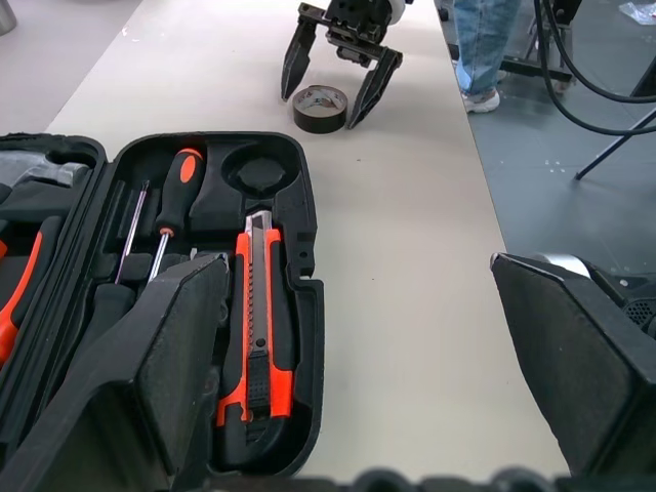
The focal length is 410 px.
Which object has the greater depth, the spot at (432, 199) or the orange utility knife @ (258, 309)? Of the spot at (432, 199) and the orange utility knife @ (258, 309), the one farther from the camera is the spot at (432, 199).
Work out which of the spot at (252, 198) and the spot at (41, 285) is closer to the camera. The spot at (252, 198) and the spot at (41, 285) differ in depth, and the closer of them is the spot at (41, 285).
What depth would a depth sensor at the camera report for the spot at (394, 438)? The spot at (394, 438) appears at a camera distance of 21.2 cm.
distance camera the spot at (171, 151) The estimated depth of the spot at (171, 151) from the camera is 31.6 cm.
In the actual world, the orange utility knife @ (258, 309) is how far from the spot at (432, 199)? The distance separating the orange utility knife @ (258, 309) and the spot at (432, 199) is roughly 16.8 cm.
Give me the depth of the spot at (418, 138). Along the camera's viewing axis, the spot at (418, 138) is 36.8 cm out.
